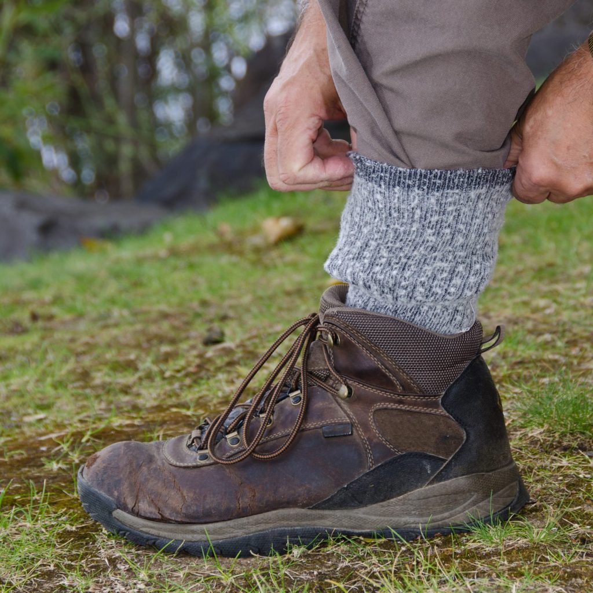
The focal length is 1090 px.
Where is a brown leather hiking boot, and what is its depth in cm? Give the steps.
Location: (324, 445)
Edges: (85, 505), (498, 402)
Apparent size = √((498 - 85)² + (505 - 402)²) = 426 px
Actual size ≈ 30.0 cm
Distance = focal length × actual size / apparent size = 1090 × 30.0 / 426 = 76.8 cm
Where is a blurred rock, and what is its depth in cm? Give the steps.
Location: (227, 144)
Edges: (170, 208), (289, 35)
Apparent size = √((289 - 170)² + (208 - 35)²) = 210 px
Actual size ≈ 57.3 cm
Distance = focal length × actual size / apparent size = 1090 × 57.3 / 210 = 297.4 cm
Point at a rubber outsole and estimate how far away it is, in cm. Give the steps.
Location: (266, 535)
Edges: (84, 507), (508, 518)
Apparent size = √((508 - 84)² + (518 - 507)²) = 424 px
Actual size ≈ 29.7 cm
Distance = focal length × actual size / apparent size = 1090 × 29.7 / 424 = 76.4 cm
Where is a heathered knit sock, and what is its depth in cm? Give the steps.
Location: (421, 242)
Edges: (348, 290), (512, 181)
Apparent size = √((512 - 348)² + (290 - 181)²) = 197 px
Actual size ≈ 13.6 cm
Distance = focal length × actual size / apparent size = 1090 × 13.6 / 197 = 75.2 cm
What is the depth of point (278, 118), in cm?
78.3
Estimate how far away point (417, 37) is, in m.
0.71
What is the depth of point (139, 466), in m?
0.79
